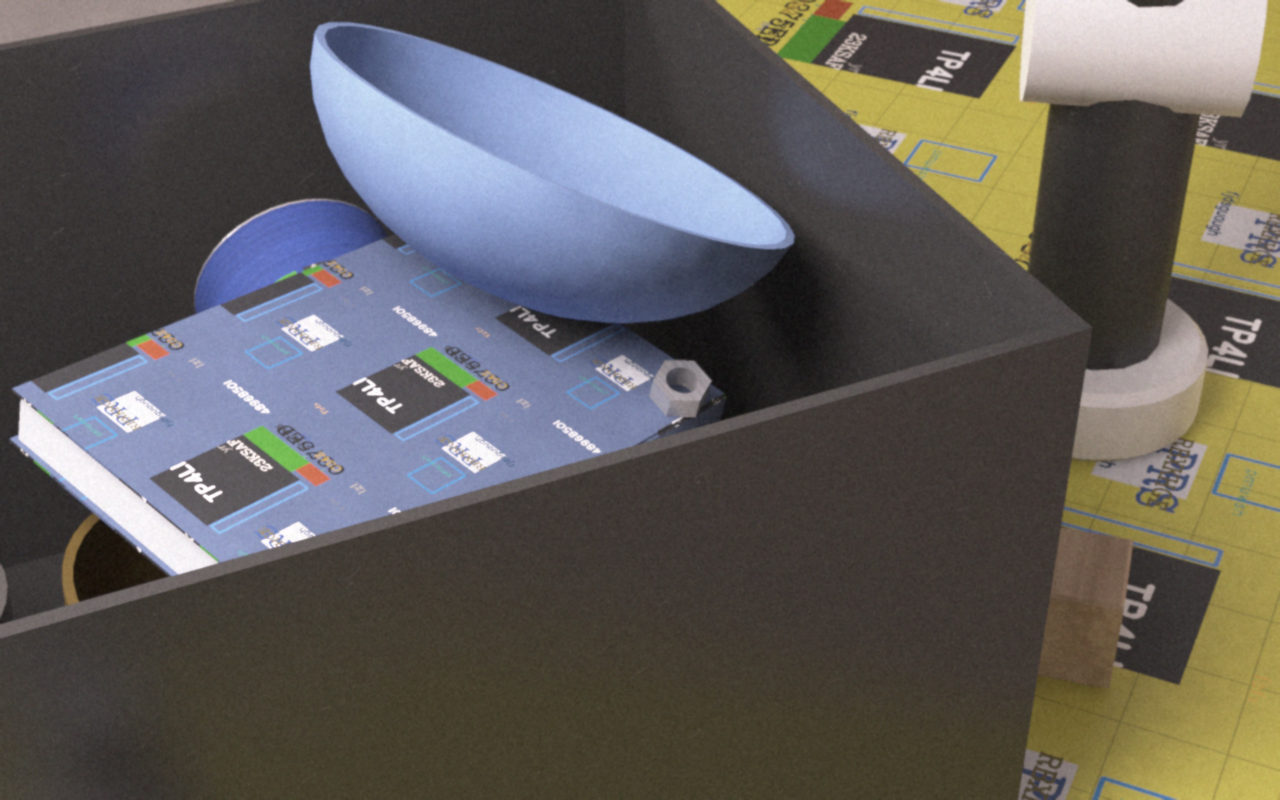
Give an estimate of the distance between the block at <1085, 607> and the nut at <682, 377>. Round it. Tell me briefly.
Approximately 8 inches.
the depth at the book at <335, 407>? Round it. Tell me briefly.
It's 24 inches away.
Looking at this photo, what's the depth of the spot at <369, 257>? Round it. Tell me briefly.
The depth is 27 inches.
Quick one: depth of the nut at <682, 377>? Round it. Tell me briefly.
Close to 26 inches.
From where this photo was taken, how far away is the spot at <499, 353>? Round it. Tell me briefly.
About 26 inches.
